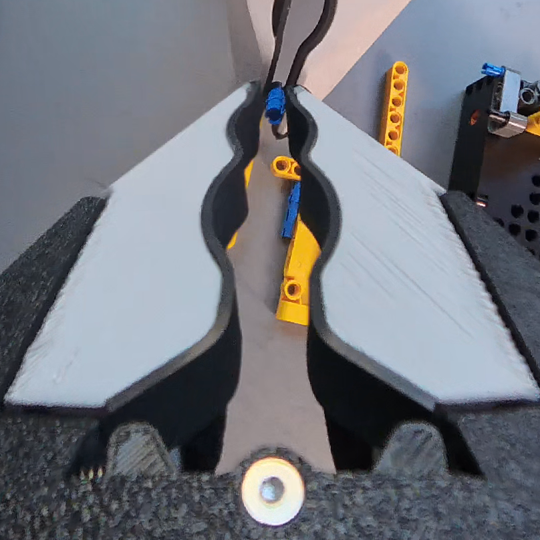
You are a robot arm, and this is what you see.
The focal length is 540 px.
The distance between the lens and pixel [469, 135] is 0.235 m.
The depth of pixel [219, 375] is 0.077 m.
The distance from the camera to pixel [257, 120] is 0.121 m.
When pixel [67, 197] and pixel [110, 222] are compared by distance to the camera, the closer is pixel [110, 222].
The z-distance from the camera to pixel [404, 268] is 0.083 m.
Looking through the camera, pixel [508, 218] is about 0.225 m away.
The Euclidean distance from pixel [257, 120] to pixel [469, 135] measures 0.150 m.
